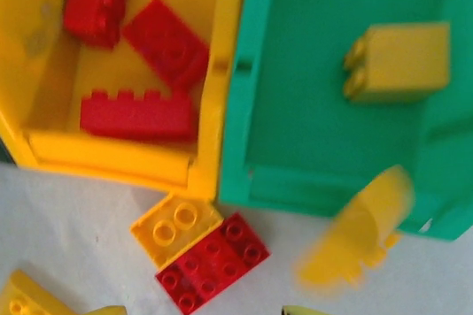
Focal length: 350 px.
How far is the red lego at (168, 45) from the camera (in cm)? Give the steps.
True span ≈ 5.3 cm
Endpoints: (138, 15), (200, 78)
Span in pixels = √((200 − 138)² + (78 − 15)²) = 88 px
Depth = focal length × true span ÷ span in pixels = 350 × 5.3 ÷ 88 = 21.1 cm
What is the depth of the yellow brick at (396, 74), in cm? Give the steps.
True span ≈ 4.0 cm
Endpoints: (396, 24), (396, 102)
Span in pixels = 102 − 24 = 78 px
Depth = focal length × true span ÷ span in pixels = 350 × 4.0 ÷ 78 = 17.9 cm
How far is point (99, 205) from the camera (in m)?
0.233
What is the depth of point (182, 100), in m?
0.188
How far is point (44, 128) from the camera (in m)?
0.205
